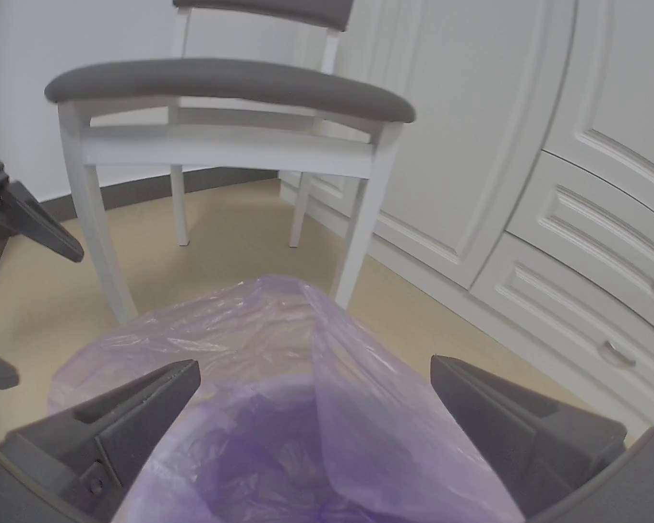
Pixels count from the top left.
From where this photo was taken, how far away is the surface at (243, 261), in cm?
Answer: around 65.2 centimetres
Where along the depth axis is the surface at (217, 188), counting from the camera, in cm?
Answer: around 99.6 centimetres
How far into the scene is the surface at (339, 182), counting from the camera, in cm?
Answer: around 76.4 centimetres
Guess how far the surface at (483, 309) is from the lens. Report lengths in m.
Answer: around 0.575 metres
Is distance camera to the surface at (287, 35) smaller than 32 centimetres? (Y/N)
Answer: N
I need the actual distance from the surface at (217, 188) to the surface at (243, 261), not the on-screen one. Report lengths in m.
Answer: around 0.532 metres
